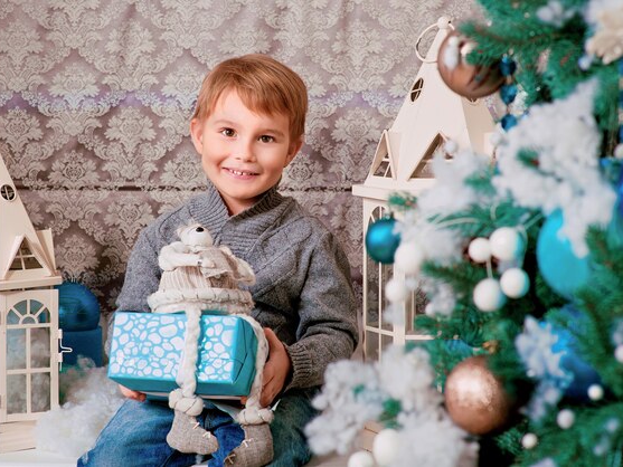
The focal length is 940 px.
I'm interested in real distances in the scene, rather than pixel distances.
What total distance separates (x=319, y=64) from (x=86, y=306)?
0.80 meters

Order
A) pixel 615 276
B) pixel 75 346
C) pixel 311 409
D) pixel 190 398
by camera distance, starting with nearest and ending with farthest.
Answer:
1. pixel 615 276
2. pixel 190 398
3. pixel 311 409
4. pixel 75 346

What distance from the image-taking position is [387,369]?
1141 millimetres

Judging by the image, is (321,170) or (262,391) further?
(321,170)

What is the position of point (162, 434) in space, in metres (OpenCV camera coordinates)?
(-0.27, 0.36, 1.68)

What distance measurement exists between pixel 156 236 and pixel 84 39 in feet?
2.04

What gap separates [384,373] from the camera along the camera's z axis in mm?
1146

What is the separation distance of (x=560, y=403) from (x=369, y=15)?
4.52 ft

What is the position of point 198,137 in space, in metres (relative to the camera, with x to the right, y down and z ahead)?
(-0.24, -0.20, 2.02)

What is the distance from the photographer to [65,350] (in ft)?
6.75

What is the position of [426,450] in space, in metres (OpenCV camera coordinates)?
(0.13, 0.25, 1.07)

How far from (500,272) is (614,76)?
0.26 meters

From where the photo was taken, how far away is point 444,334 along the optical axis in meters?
1.25

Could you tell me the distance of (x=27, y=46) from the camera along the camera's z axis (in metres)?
2.29

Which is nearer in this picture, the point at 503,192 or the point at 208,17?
the point at 503,192

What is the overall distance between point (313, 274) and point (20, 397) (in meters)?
0.64

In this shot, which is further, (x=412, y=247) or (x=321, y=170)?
(x=321, y=170)

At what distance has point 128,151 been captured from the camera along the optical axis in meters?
2.31

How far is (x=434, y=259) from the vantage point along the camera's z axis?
3.61 feet

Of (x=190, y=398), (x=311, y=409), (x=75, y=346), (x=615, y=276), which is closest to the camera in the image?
(x=615, y=276)

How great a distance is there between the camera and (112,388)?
206cm

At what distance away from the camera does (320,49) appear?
229 cm

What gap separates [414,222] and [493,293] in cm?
14
